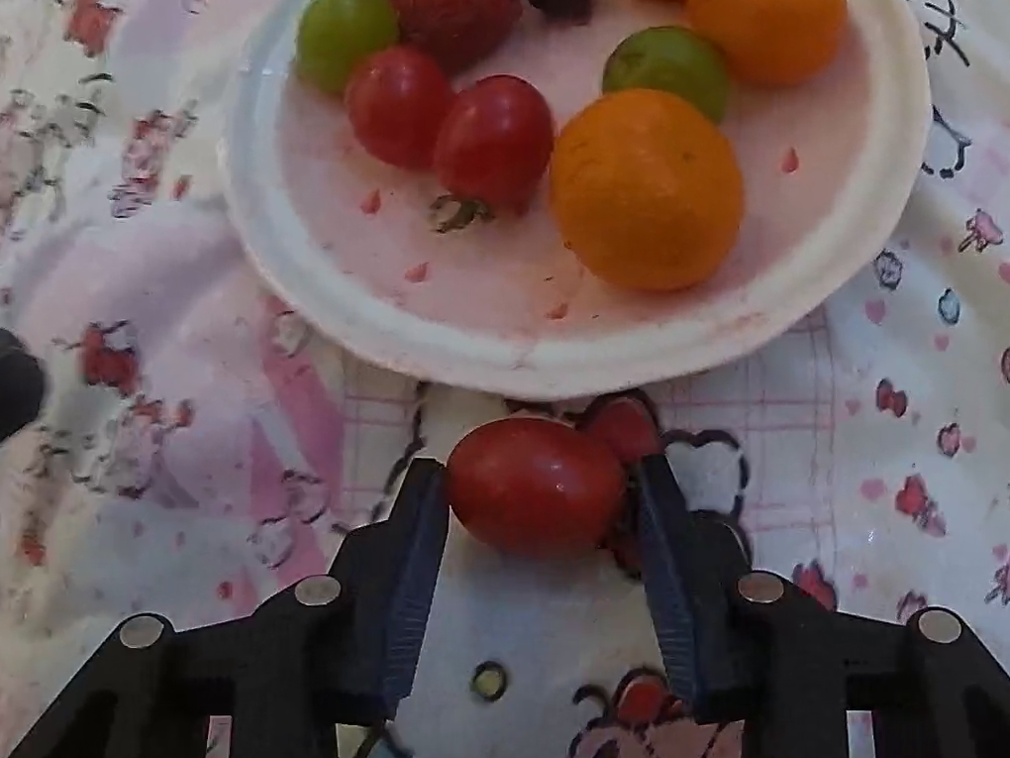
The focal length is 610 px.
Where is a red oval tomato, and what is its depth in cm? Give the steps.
Position in the image: (533, 486)
Opposite edges: (536, 417), (536, 555)
Size in pixels = 555 - 417 = 138 px
True size ≈ 2.8 cm
Depth = focal length × true size / size in pixels = 610 × 2.8 / 138 = 12.4 cm
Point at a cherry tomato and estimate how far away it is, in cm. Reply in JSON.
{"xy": [395, 97], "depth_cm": 15.0}
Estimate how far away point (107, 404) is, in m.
0.153
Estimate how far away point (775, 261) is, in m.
0.127
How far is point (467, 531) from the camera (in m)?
0.131
